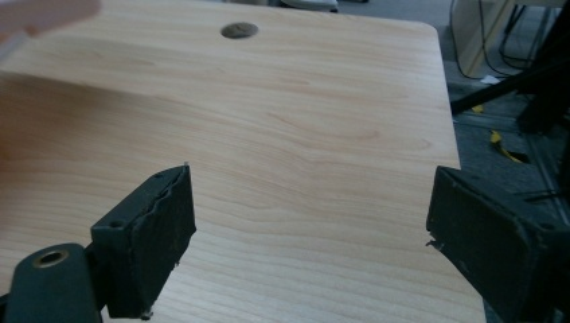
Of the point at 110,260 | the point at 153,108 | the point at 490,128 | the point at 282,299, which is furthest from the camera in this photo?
the point at 490,128

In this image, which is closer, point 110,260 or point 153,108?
point 110,260

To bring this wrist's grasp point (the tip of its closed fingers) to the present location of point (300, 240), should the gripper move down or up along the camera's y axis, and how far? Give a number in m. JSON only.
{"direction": "down", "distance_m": 0.045}

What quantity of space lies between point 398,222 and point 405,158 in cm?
6.4

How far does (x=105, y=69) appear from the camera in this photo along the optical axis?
339 millimetres

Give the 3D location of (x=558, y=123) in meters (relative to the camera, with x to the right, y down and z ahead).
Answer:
(1.018, -0.141, 1.079)

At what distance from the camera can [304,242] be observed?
0.191 meters

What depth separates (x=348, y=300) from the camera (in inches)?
6.56

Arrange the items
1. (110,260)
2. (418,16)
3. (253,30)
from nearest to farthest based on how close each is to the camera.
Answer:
(110,260) → (253,30) → (418,16)

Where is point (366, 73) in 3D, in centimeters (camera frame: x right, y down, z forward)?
(9.2, -9.8, 32.7)

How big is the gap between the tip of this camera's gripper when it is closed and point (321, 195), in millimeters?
107

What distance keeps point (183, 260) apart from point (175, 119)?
0.145m

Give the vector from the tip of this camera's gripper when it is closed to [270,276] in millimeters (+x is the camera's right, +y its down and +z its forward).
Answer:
(-17, 63, 64)

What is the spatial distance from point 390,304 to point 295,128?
15.9cm

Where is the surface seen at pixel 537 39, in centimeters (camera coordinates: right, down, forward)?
(125.1, -60.1, 143.9)

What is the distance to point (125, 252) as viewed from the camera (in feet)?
0.206

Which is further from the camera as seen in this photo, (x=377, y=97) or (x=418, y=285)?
(x=377, y=97)

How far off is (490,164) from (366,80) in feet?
3.135

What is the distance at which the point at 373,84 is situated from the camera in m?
0.314

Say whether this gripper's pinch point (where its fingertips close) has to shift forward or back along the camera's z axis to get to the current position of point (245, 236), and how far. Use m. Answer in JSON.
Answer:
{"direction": "forward", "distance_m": 0.082}

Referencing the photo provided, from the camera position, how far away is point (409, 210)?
0.207m

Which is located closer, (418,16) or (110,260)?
(110,260)

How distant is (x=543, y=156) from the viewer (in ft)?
3.407

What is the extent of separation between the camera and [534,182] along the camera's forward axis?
967 mm

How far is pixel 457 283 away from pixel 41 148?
335 mm

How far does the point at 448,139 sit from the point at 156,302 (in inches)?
10.06

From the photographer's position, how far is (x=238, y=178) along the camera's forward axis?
0.228 meters
